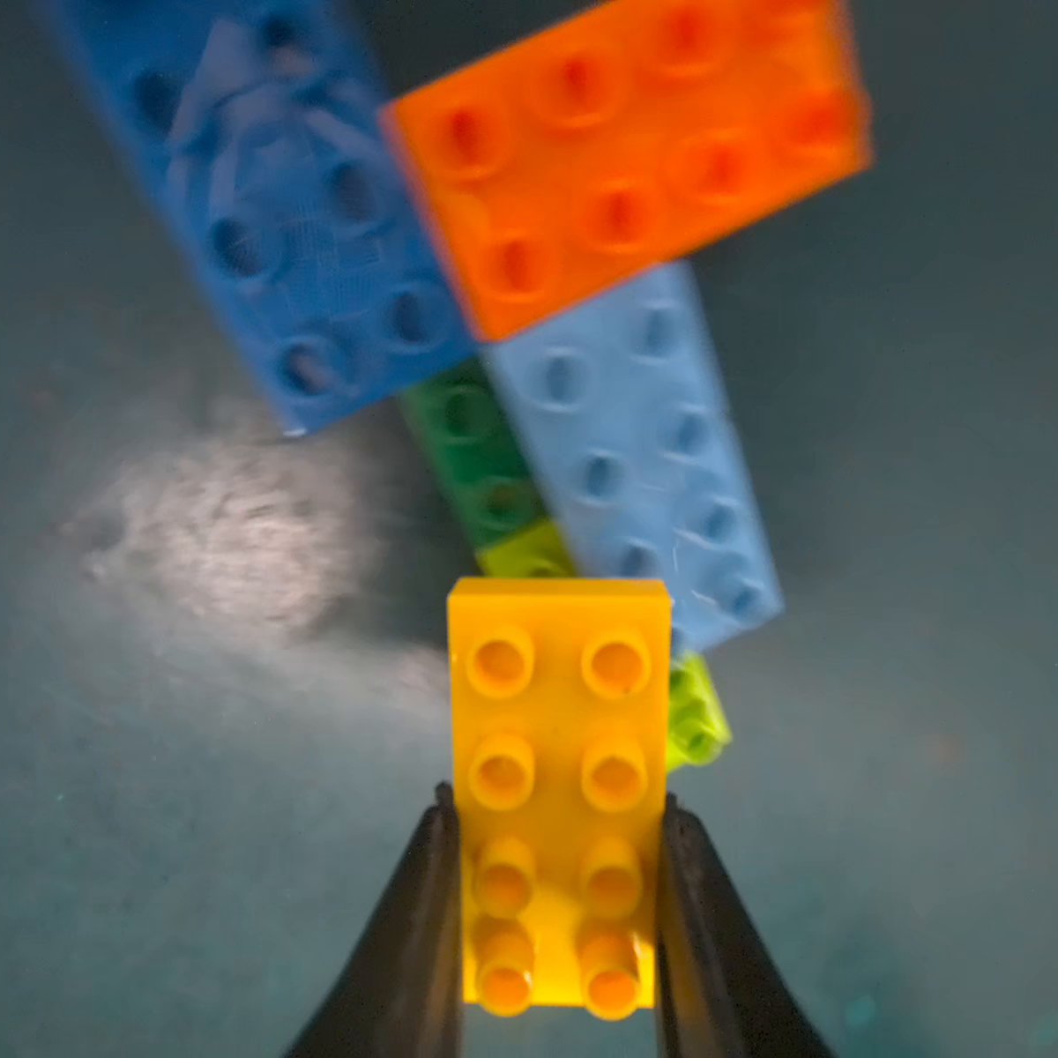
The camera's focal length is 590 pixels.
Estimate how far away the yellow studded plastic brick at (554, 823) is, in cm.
8.4
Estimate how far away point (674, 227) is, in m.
0.089
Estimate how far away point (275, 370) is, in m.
0.086
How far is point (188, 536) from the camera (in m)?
0.111
